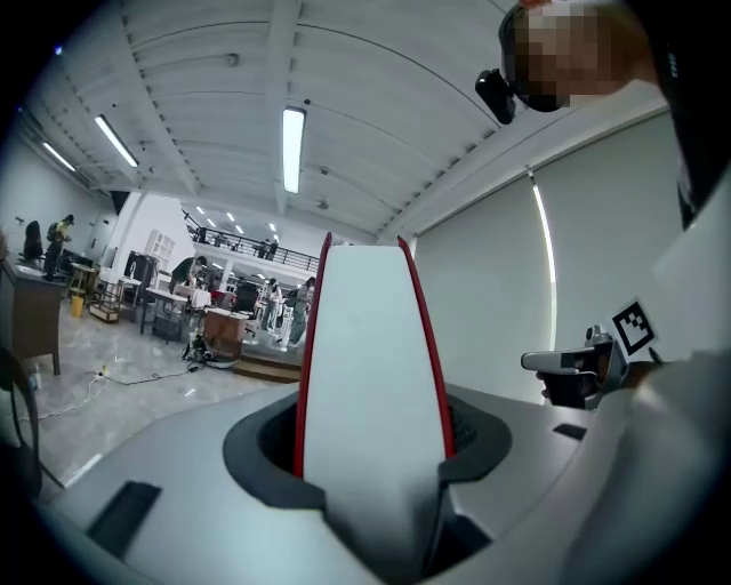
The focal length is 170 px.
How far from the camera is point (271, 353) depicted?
2.669 m

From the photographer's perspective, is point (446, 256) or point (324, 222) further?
point (324, 222)

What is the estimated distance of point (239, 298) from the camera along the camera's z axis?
3164 millimetres

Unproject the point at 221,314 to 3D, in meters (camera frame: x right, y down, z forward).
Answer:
(-2.259, 0.320, 2.132)

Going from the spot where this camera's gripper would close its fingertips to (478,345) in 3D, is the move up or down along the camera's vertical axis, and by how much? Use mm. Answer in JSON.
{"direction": "down", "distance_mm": 373}

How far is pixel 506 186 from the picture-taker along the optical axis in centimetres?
120.1

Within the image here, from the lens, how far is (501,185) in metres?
1.225

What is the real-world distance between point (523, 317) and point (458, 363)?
2.234 ft

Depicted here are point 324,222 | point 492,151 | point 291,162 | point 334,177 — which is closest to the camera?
point 492,151

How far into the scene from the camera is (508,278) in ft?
3.688

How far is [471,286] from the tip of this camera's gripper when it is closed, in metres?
1.634

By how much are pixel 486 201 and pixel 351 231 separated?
241.4 centimetres

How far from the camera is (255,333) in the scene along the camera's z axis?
3.304 metres

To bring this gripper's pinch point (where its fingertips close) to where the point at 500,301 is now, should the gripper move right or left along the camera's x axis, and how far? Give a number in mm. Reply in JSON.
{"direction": "right", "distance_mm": 1011}

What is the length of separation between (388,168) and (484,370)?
228.0 centimetres

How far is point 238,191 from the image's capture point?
241.2 cm

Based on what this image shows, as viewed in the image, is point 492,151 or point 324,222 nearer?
point 492,151

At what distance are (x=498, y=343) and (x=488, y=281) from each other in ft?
1.702

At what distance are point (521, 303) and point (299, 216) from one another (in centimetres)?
338.5

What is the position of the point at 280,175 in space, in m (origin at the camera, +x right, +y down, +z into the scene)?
(-1.235, -1.637, 1.949)

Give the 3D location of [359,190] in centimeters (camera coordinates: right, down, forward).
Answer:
(-15.2, -147.0, 222.7)

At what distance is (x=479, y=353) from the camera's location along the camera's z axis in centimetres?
122.3

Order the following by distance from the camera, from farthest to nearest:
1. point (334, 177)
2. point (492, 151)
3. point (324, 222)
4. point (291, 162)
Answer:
1. point (324, 222)
2. point (334, 177)
3. point (291, 162)
4. point (492, 151)

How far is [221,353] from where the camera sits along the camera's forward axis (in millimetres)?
2097

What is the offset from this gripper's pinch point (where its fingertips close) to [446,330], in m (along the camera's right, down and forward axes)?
(0.748, 0.316, 1.506)

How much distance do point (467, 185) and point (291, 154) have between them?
1809 millimetres

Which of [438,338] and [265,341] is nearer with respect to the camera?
[438,338]
